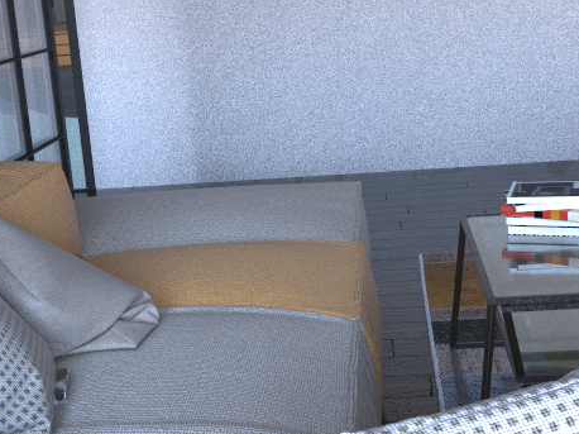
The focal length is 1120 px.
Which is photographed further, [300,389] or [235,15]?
[235,15]

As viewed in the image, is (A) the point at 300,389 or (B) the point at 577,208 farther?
(B) the point at 577,208

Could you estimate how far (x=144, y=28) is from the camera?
19.0ft

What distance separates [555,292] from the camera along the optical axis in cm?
226

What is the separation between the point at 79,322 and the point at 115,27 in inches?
158

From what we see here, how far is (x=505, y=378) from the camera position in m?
2.89

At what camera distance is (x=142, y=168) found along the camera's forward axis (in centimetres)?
597

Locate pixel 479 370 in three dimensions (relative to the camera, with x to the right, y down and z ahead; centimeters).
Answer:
(51, 41, 297)

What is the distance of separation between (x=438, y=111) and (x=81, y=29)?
1.89m

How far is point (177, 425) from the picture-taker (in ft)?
5.74

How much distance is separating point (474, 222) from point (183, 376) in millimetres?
1212

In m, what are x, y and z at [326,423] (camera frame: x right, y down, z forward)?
(0.06, 0.33, 1.81)

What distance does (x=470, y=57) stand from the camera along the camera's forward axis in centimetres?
571

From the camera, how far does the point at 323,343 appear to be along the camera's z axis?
2.16m

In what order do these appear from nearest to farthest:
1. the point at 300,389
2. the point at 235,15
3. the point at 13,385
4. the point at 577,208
1. the point at 13,385
2. the point at 300,389
3. the point at 577,208
4. the point at 235,15

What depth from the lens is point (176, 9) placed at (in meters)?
5.77

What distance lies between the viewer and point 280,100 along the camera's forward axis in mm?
5832

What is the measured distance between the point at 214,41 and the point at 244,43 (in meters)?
0.16

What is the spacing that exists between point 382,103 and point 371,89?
0.31 feet

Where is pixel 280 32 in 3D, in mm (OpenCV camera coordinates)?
(-48, -946, 5755)

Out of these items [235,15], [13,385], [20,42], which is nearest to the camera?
[13,385]

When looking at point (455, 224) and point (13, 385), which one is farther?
point (455, 224)

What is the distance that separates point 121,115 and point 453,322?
10.6 feet
